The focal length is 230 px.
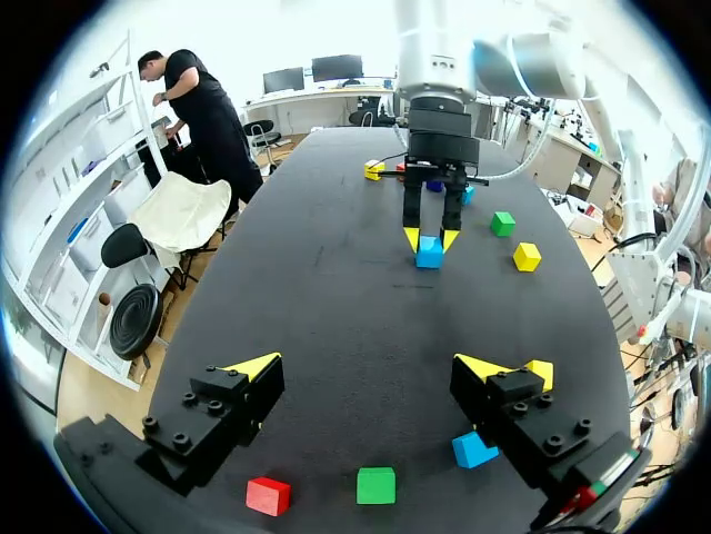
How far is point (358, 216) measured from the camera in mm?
377

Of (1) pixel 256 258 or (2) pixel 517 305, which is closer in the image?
(2) pixel 517 305

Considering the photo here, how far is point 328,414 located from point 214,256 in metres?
0.302

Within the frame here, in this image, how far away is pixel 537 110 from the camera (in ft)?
4.131

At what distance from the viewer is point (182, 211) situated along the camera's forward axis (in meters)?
1.021

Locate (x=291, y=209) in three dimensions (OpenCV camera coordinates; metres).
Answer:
(-0.135, -0.112, 0.399)

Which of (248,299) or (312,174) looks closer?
(248,299)

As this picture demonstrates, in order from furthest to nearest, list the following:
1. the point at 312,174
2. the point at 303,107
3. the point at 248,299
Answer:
the point at 303,107
the point at 312,174
the point at 248,299

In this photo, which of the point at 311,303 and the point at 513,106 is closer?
the point at 311,303

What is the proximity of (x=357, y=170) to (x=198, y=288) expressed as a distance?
0.396m

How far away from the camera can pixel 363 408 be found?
19.5 cm

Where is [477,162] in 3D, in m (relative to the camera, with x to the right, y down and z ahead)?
(0.102, -0.100, 0.182)

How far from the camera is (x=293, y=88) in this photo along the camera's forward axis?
2.270 meters

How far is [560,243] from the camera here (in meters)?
0.337

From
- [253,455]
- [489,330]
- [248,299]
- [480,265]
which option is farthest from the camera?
[480,265]

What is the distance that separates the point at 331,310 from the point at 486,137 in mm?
3071

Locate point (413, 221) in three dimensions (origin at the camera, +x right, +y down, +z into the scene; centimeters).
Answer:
(5.8, -6.1, 27.8)

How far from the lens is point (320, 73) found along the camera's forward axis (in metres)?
2.068

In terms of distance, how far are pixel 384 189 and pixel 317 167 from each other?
19.3 cm

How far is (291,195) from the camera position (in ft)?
1.413

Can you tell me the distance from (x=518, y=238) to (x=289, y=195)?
0.436m

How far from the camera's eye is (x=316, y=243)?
33.9 cm

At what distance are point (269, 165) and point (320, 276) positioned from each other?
2.360 meters
